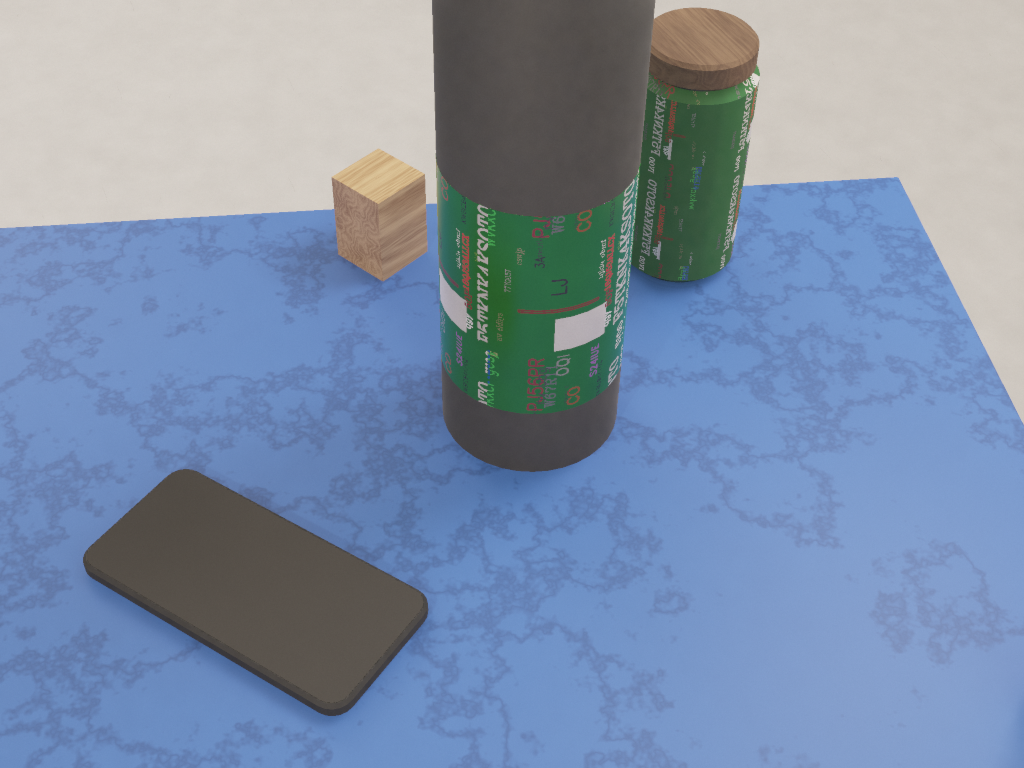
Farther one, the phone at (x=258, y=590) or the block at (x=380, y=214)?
The block

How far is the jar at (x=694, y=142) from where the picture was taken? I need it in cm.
~73.3 cm

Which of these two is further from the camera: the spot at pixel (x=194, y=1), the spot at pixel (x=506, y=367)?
The spot at pixel (x=194, y=1)

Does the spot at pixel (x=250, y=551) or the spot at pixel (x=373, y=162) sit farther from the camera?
The spot at pixel (x=373, y=162)

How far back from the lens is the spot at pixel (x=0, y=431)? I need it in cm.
~71.6 cm

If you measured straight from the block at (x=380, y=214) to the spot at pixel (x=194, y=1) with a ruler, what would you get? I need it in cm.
~221.3 cm

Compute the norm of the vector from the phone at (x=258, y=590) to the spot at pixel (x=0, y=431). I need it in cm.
~17.4 cm

